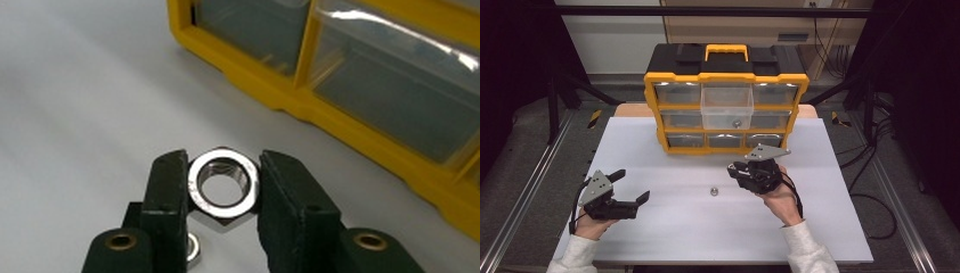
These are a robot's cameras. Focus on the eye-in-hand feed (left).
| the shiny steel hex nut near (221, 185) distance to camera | 26.0 cm |
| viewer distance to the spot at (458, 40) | 19.4 cm |
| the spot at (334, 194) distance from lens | 26.1 cm |
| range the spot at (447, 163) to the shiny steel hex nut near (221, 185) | 14.0 cm |
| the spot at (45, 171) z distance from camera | 26.1 cm |
